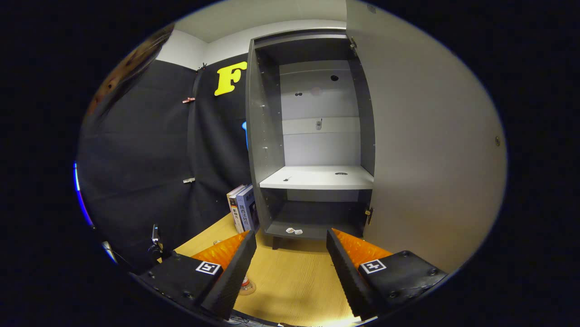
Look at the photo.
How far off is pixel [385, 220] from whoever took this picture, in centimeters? around 26.5cm
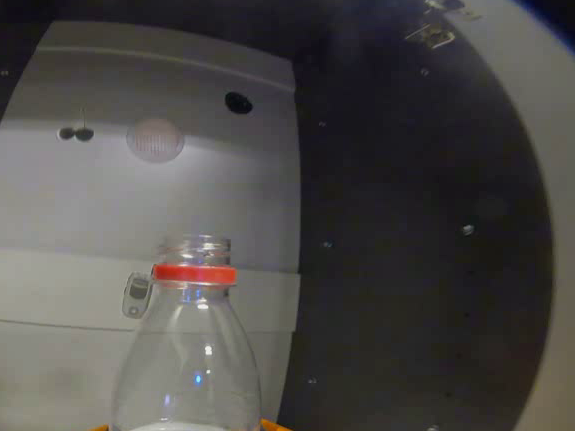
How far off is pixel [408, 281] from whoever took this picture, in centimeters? around 24.5cm
